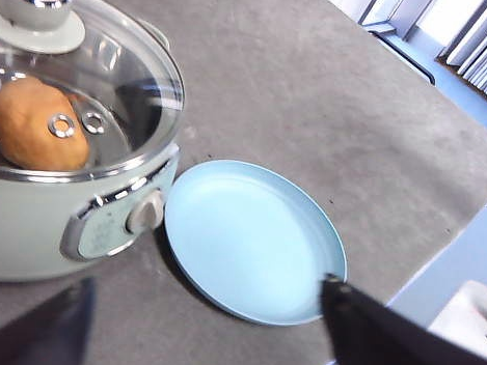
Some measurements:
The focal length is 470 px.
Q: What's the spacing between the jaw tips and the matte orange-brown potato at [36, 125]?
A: 10.6 inches.
